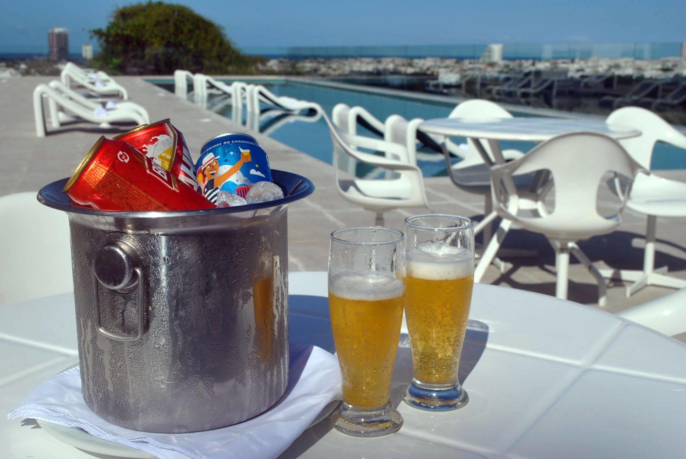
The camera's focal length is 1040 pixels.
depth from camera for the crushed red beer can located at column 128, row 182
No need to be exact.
824 mm
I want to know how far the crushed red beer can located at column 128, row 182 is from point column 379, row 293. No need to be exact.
226 mm
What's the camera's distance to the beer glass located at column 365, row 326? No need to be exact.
884 mm
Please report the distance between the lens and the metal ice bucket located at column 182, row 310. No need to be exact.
832 mm
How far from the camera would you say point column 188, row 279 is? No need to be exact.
828 mm
